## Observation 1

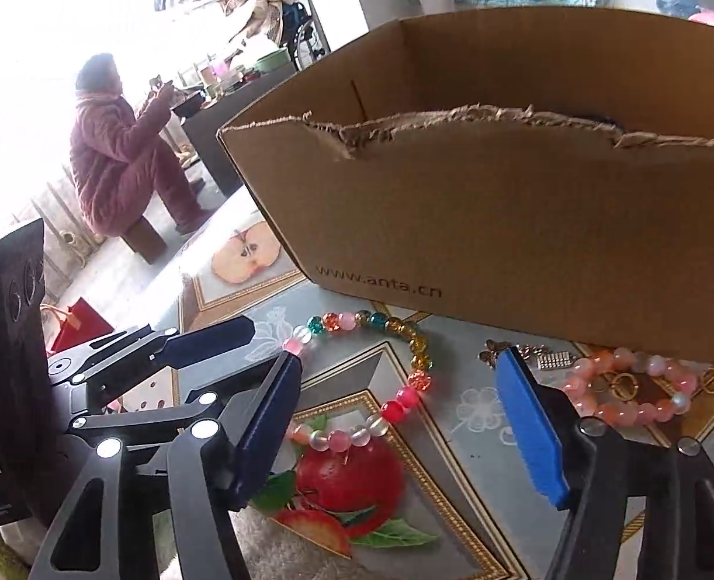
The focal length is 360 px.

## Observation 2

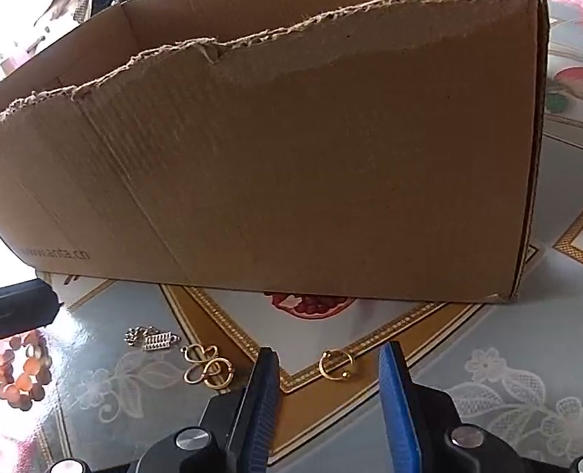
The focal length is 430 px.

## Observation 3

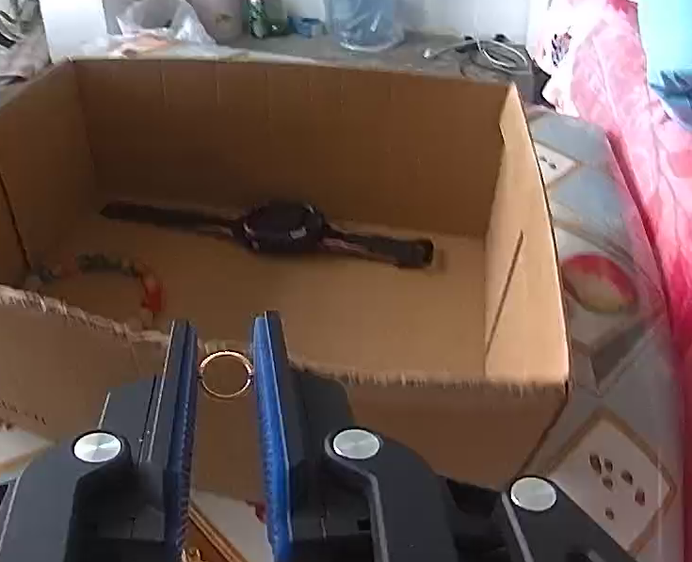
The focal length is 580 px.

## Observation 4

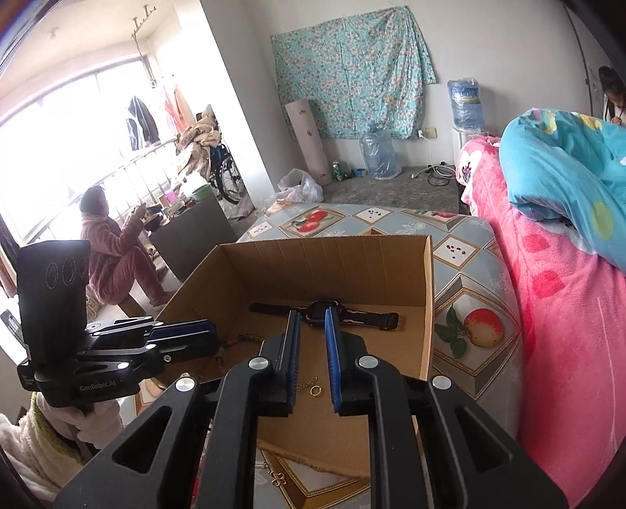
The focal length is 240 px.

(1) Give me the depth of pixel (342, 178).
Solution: Roughly 206.8 cm
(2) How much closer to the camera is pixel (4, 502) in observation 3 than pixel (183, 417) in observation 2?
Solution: 8.2 cm
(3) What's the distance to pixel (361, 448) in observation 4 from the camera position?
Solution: Roughly 17.9 cm
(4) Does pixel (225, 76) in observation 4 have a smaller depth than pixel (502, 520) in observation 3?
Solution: No
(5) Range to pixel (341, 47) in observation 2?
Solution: Roughly 9.3 cm
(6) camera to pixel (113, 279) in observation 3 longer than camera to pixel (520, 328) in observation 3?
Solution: Yes
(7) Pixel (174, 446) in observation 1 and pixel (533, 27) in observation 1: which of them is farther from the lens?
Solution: Pixel (533, 27) in observation 1
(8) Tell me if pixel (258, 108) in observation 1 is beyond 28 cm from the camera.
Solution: No
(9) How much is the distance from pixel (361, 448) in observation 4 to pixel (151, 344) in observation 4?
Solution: Roughly 20.9 cm
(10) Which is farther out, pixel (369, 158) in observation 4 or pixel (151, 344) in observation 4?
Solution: Pixel (369, 158) in observation 4
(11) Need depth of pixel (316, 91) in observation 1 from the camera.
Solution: Roughly 19.5 cm
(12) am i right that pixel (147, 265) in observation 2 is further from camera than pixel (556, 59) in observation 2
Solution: No
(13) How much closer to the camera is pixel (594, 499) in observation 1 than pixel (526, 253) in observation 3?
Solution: 19.8 cm
